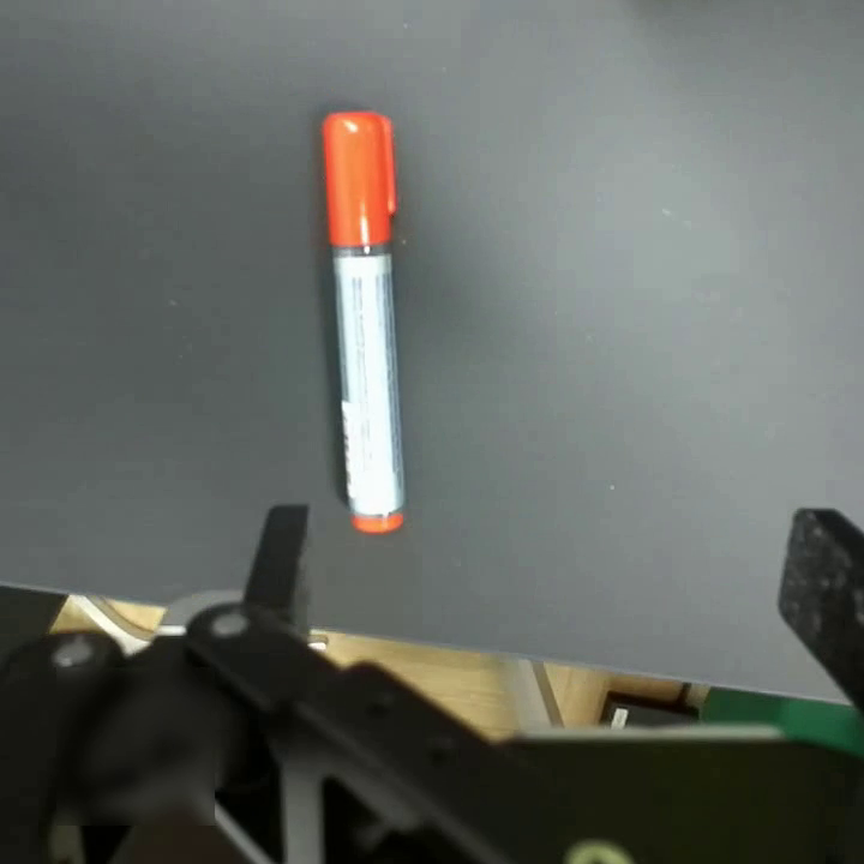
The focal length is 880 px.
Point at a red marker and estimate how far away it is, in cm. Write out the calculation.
Position in the image: (370, 372)
Opposite edges: (356, 112), (378, 533)
Span in the image = sqrt((378 - 356)^2 + (533 - 112)^2) = 422 px
True span: about 13.1 cm
Distance = focal length * true span / span in the image = 880 * 13.1 / 422 = 27.3 cm
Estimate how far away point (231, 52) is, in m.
0.249
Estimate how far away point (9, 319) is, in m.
0.274
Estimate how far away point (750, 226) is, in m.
0.274
